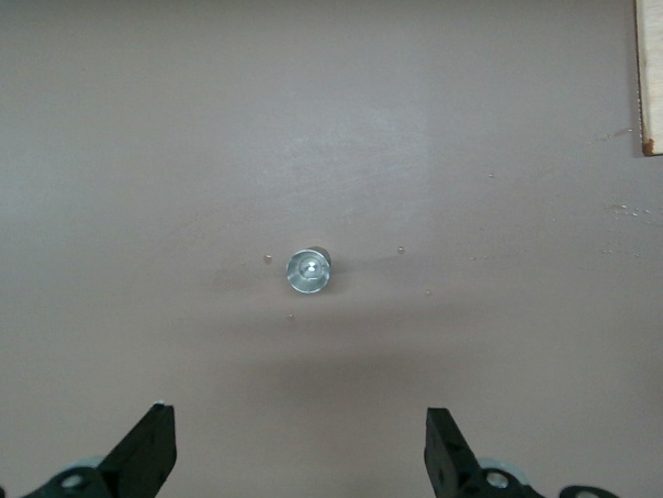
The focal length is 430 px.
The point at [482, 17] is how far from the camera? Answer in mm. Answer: About 553 millimetres
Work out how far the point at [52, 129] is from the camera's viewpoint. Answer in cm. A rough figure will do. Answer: About 59 centimetres
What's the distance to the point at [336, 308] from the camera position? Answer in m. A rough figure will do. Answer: About 0.59 metres
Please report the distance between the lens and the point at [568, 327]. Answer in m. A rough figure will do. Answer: About 0.58 metres
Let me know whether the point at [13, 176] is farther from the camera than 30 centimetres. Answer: Yes
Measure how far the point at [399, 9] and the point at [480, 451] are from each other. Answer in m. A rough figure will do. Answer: About 0.61 metres
